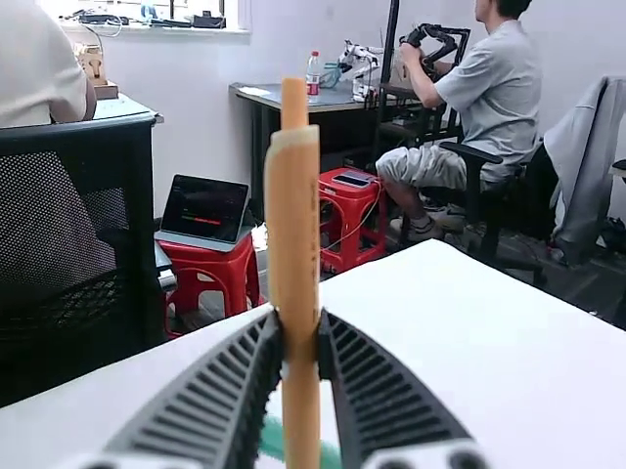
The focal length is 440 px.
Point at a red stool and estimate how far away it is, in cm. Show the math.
Pixel: (353, 202)
Endpoints: (329, 220), (385, 218)
Span in pixels = √((385 - 329)² + (220 - 218)²) = 56 px
True span ≈ 26.4 cm
Distance = focal length · true span / span in pixels = 440 · 26.4 / 56 = 207.4 cm
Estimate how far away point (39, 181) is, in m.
0.589
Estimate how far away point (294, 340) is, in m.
0.129
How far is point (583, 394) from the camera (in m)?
0.467
